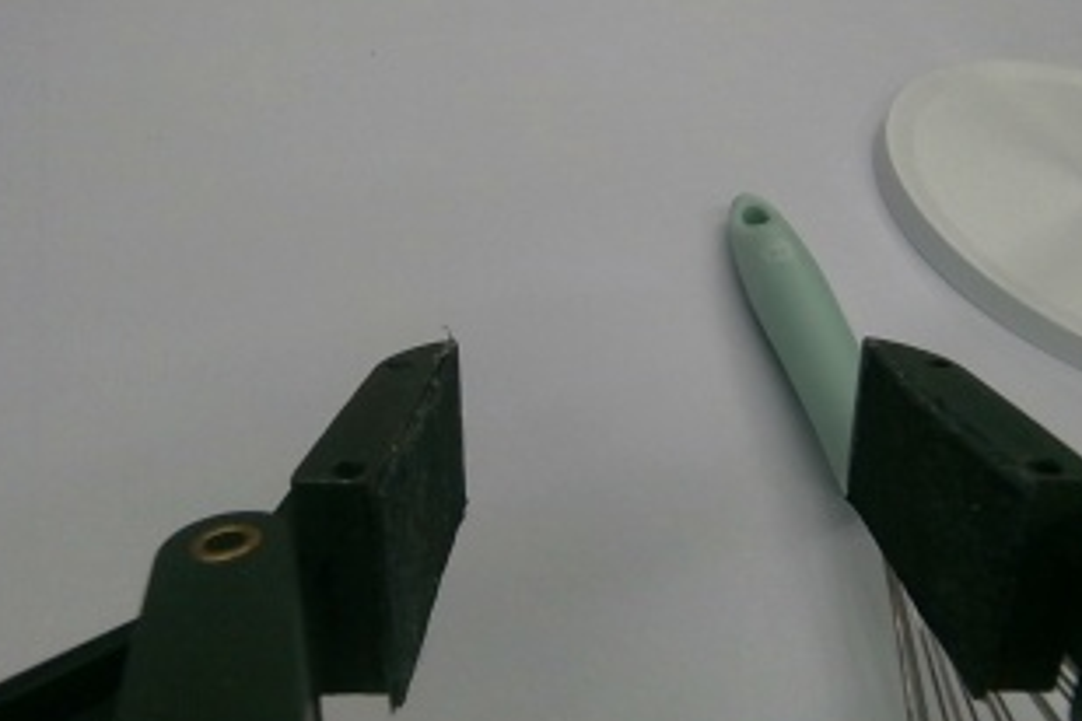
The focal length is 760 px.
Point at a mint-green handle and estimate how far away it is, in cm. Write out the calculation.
Location: (796, 306)
Endpoints: (774, 353), (843, 319)
Apparent size = √((843 − 774)² + (353 − 319)²) = 77 px
True size ≈ 2.3 cm
Distance from the camera = focal length × true size ÷ apparent size = 760 × 2.3 ÷ 77 = 22.7 cm
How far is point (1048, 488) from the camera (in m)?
0.07
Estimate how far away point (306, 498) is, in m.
0.07
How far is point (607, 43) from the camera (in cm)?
36.6
